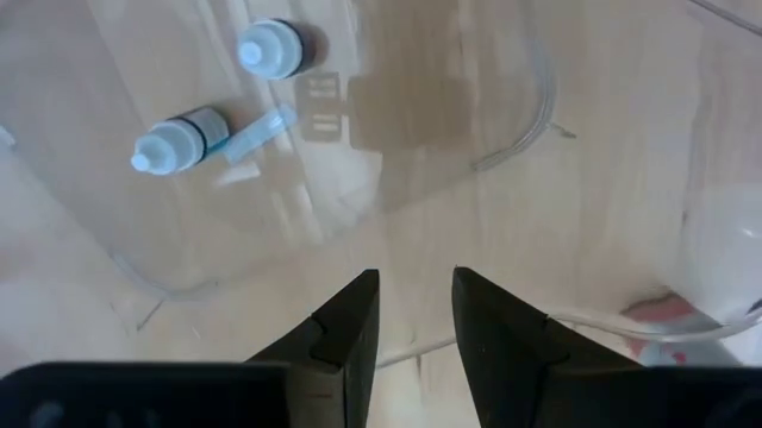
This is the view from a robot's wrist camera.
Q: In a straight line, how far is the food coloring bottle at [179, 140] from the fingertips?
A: ~0.110 m
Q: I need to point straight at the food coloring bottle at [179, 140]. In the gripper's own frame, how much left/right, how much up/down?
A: left 0.090 m and up 0.033 m
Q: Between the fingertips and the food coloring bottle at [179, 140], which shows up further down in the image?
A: the fingertips
